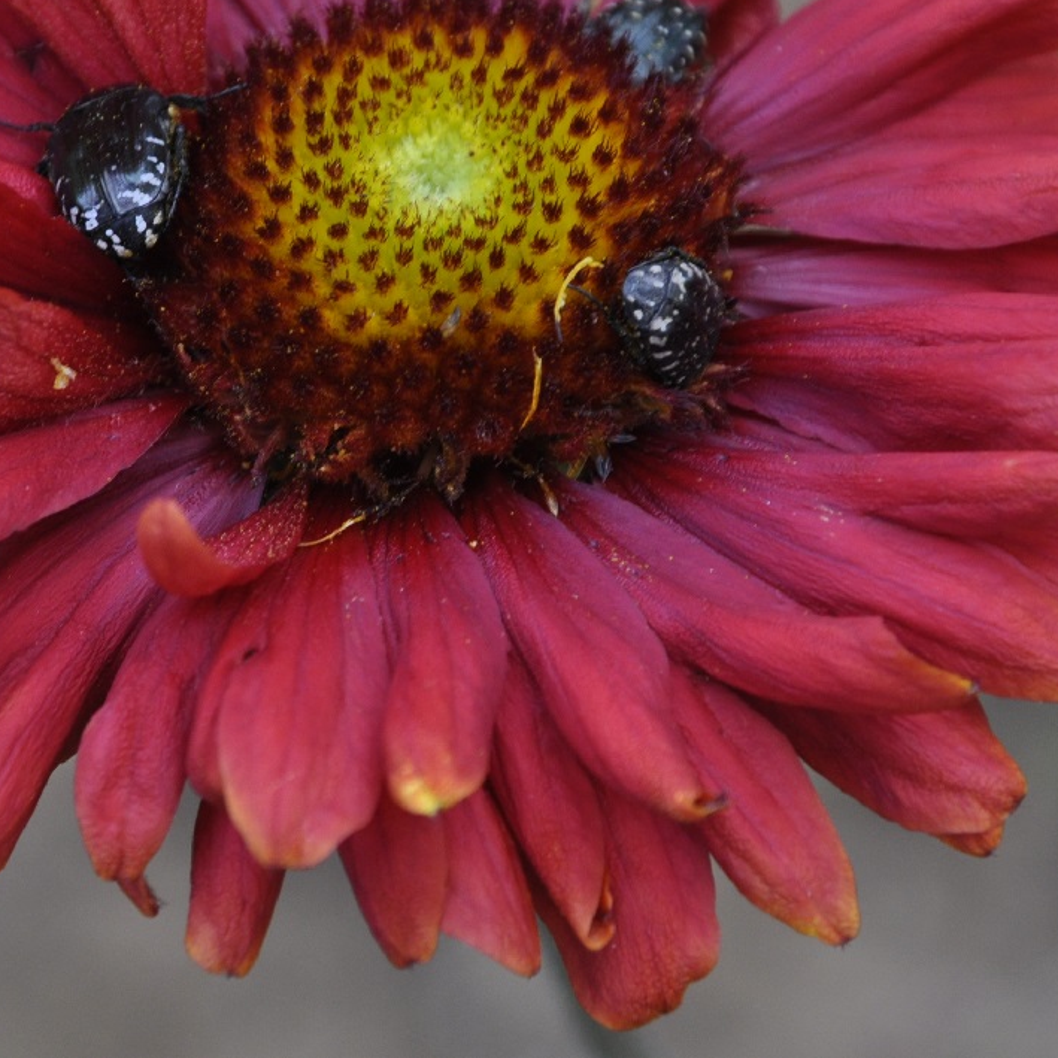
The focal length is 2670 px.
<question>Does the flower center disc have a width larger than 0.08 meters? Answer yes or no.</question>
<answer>No</answer>
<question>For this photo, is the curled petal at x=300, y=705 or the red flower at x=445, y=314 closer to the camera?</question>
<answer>curled petal</answer>
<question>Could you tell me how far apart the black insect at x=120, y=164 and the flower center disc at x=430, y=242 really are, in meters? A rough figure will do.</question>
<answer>0.02</answer>
